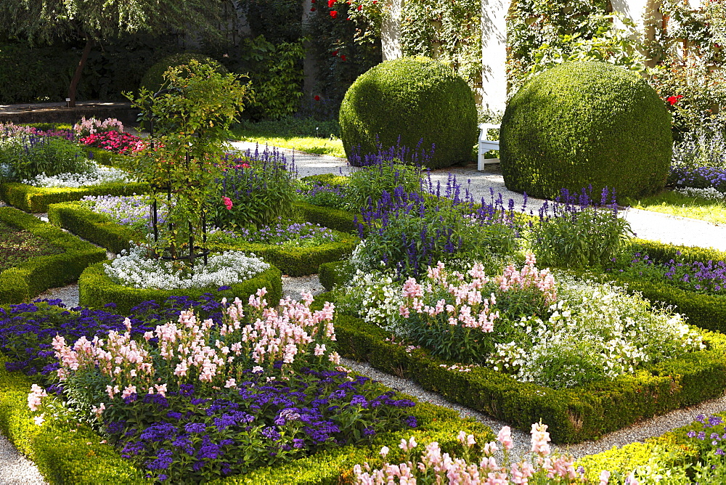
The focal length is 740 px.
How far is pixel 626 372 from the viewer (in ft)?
13.7

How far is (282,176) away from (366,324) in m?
3.35

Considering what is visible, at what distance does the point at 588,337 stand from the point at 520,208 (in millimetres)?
4430

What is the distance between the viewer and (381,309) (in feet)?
16.6

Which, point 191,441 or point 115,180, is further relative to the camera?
point 115,180

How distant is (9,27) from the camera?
18500 millimetres

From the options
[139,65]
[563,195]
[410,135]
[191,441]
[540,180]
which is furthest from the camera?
[139,65]

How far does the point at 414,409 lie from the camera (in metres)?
3.75

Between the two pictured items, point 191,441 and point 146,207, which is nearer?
point 191,441

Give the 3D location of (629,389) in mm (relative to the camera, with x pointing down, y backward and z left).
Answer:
(790, -3953, -1434)

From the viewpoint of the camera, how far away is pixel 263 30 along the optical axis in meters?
19.9

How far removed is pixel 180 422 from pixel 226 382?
361 mm

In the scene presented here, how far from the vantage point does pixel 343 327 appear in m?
4.88

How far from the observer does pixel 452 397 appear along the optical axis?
167 inches

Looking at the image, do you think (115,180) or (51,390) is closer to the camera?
(51,390)

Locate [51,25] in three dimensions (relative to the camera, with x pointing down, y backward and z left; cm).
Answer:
(-494, -1670, 707)

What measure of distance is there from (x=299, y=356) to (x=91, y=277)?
2456mm

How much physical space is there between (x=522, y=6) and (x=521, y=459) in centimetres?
1156

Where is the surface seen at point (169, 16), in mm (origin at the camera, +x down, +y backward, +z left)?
(-5262, -17109, 4502)

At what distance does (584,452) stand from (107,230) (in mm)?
5198

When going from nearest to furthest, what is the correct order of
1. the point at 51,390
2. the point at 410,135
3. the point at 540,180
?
the point at 51,390 → the point at 540,180 → the point at 410,135

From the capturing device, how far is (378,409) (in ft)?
11.9

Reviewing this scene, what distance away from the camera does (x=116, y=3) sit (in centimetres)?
1636
